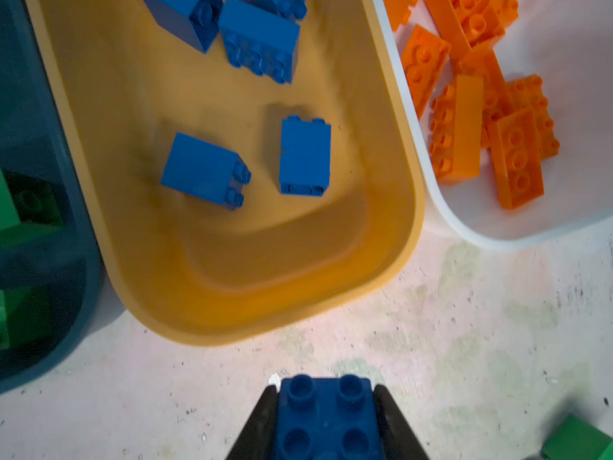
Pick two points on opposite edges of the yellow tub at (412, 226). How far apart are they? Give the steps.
True span ≈ 15.9 cm
Edges: (77, 173), (395, 81)
Span in pixels = √((395 - 77)² + (173 - 81)²) = 331 px
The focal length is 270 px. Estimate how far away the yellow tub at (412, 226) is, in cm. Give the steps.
Distance from the camera = focal length · true span / span in pixels = 270 · 15.9 / 331 = 13.0 cm
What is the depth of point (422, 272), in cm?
21.5
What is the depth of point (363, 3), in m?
0.143
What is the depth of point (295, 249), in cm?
19.9
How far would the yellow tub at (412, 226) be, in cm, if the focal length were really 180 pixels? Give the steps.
Distance from the camera = focal length · true span / span in pixels = 180 · 15.9 / 331 = 8.6 cm
